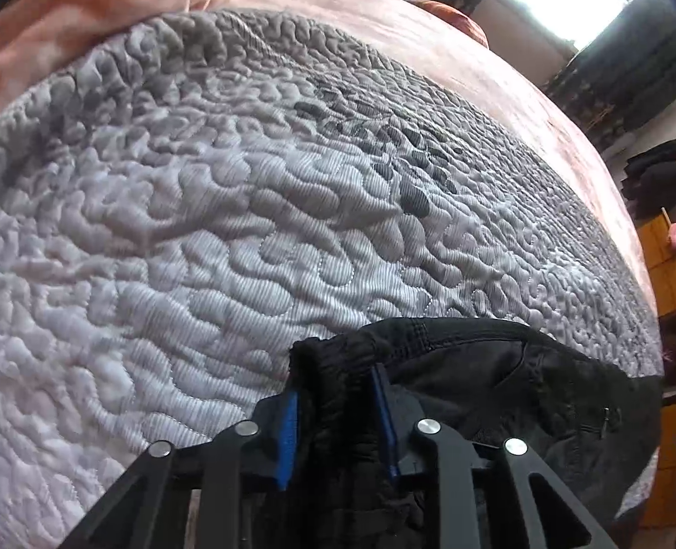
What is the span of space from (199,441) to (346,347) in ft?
0.262

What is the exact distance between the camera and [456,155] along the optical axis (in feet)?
0.823

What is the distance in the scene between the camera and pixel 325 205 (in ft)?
0.548

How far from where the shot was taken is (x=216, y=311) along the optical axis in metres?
0.128

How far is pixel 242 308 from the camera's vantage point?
0.436ft

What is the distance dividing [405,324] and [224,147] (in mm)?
148

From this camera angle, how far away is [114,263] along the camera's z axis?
0.116 metres

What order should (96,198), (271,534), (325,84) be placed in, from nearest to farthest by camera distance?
(271,534) → (96,198) → (325,84)

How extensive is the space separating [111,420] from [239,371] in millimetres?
70

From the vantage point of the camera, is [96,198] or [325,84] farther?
[325,84]

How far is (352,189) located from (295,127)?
6.5 centimetres

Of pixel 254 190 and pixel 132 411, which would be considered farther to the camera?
pixel 254 190

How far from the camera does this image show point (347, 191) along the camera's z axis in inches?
6.92

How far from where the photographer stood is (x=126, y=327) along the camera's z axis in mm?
109

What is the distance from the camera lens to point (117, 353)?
0.338 ft

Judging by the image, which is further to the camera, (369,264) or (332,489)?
(369,264)

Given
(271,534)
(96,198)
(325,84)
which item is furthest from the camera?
(325,84)

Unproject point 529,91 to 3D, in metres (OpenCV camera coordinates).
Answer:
(0.644, -0.640, 0.686)

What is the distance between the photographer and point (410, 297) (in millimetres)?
168

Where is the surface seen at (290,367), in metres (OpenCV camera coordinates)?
(-0.021, 0.040, 0.120)

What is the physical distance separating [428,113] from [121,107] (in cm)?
28.8

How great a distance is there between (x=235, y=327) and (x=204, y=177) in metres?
0.087

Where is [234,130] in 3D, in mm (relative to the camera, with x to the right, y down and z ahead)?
(-68, -97, 169)
